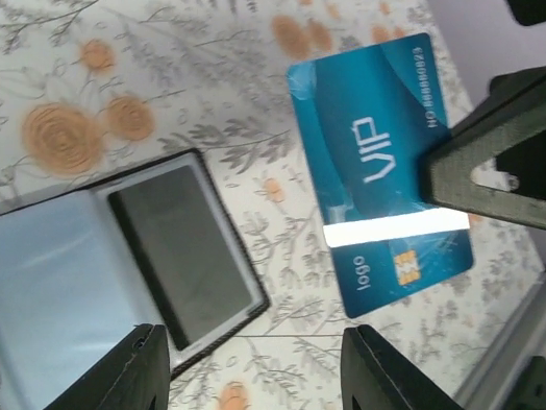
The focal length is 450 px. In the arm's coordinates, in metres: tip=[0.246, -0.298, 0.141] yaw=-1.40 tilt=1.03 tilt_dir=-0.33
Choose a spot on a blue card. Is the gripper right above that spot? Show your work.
Blue card: at (368, 96)
Spot straight below the gripper: (73, 366)
Gap right in the image ≈ 0.041 m
Gap up in the image ≈ 0.078 m
Image right, in the arm's axes = (cos(yaw), sin(yaw)) = (cos(-1.40), sin(-1.40)) = (0.170, -0.985)
Image up, in the arm's axes = (-sin(yaw), cos(yaw)) = (0.985, 0.170)
Move = gap right × image right + gap up × image up = 0.041 × (0.170, -0.985) + 0.078 × (0.985, 0.170) = (0.084, -0.027) m
Goal = tip + move = (0.246, -0.298) + (0.084, -0.027) = (0.330, -0.325) m
Distance to move = √(0.084² + (-0.027)²) = 0.088 m
Lined up (within 0.02 m)? 0.088 ≥ 0.02, so no
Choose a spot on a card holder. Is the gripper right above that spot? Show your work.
Card holder: at (27, 291)
Spot straight below the gripper: (73, 366)
Gap right in the image ≈ -0.024 m
Gap up in the image ≈ 0.028 m
Image right, in the arm's axes = (cos(yaw), sin(yaw)) = (cos(-1.40), sin(-1.40)) = (0.170, -0.985)
Image up, in the arm's axes = (-sin(yaw), cos(yaw)) = (0.985, 0.170)
Move = gap right × image right + gap up × image up = -0.024 × (0.170, -0.985) + 0.028 × (0.985, 0.170) = (0.024, 0.028) m
Goal = tip + move = (0.246, -0.298) + (0.024, 0.028) = (0.270, -0.270) m
Distance to move = √(0.024² + 0.028²) = 0.037 m
Lined up (within 0.02 m)? 0.037 ≥ 0.02, so no
